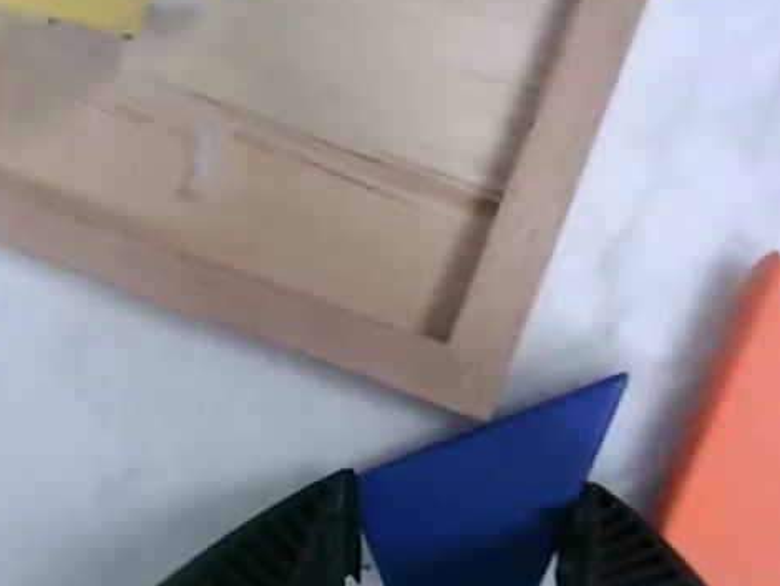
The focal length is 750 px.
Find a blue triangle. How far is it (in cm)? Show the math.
Pixel: (488, 550)
Endpoints: (359, 492), (545, 573)
Size in the image = √((545 − 359)² + (573 − 492)²) = 203 px
Actual size ≈ 3.1 cm
Distance = focal length × actual size / size in the image = 750 × 3.1 / 203 = 11.5 cm
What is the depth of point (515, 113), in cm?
11.4
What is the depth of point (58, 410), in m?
0.128
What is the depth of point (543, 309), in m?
0.118
